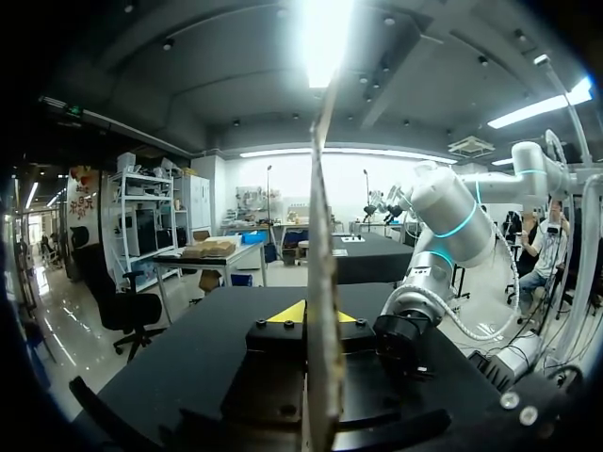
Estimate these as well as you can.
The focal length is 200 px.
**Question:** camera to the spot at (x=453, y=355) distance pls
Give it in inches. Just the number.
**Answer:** 10.5

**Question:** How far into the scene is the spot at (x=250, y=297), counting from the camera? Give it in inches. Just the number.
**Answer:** 26.0

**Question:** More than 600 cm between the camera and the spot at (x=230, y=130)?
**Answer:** no

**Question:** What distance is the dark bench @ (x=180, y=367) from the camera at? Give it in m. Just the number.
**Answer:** 0.268

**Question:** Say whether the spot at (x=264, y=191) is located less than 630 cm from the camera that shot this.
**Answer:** yes

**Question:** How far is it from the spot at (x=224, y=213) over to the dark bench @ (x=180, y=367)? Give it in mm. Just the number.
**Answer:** 4835

